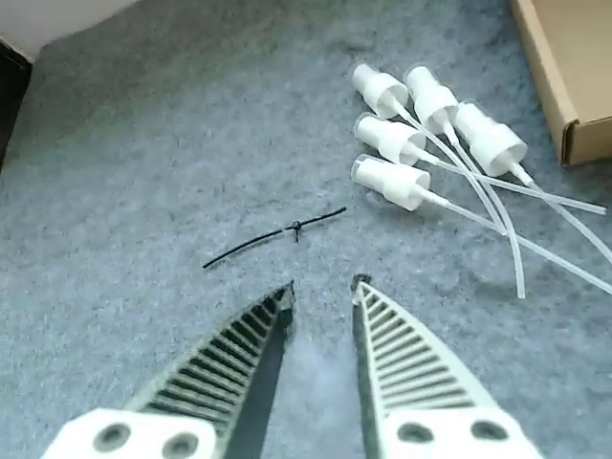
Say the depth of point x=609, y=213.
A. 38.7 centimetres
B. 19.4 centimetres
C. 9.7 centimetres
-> B.
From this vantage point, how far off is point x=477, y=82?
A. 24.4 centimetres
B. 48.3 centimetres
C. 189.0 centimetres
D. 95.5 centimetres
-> A.
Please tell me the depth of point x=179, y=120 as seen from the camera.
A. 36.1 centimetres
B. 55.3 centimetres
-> A.
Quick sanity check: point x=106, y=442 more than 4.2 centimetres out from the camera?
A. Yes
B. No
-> A.
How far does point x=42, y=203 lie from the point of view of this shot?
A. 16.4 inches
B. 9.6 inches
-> A.
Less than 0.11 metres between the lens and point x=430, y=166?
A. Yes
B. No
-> B.
